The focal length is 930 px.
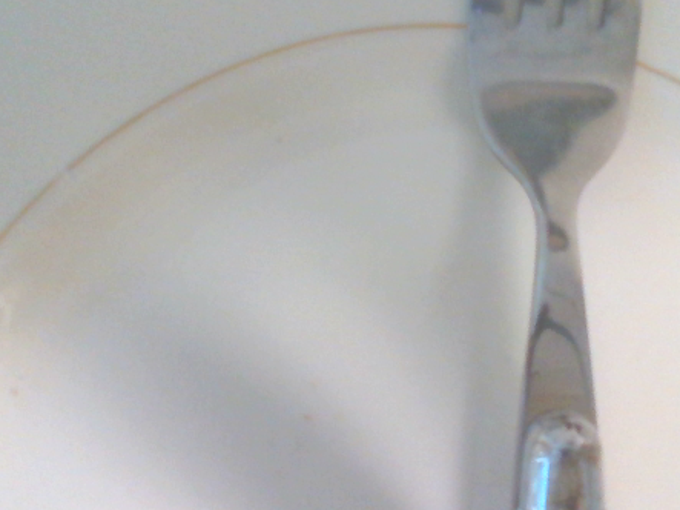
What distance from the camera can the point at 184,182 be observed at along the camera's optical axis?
0.147m

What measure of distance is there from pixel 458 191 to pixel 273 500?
5.7 centimetres

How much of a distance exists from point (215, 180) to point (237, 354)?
0.091 ft

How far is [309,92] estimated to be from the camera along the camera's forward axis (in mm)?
147

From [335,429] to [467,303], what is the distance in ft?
0.096

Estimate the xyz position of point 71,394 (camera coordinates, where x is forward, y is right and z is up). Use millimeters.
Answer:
(144, -41, -21)

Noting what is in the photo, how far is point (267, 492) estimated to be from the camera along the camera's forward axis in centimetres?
14.4

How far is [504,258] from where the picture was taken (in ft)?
0.497

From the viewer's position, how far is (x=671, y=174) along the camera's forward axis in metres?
0.154

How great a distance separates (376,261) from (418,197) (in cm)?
1.3

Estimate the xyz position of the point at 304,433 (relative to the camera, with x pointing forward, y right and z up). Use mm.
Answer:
(145, -5, -28)

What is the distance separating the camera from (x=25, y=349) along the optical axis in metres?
0.144

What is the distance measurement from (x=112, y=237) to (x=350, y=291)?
0.125 feet

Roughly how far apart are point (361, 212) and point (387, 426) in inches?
1.34

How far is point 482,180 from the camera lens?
0.152 m

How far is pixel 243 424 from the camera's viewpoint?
0.144 metres

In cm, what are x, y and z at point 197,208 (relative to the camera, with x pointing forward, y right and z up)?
(14.8, -2.3, 0.7)

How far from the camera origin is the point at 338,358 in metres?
0.147
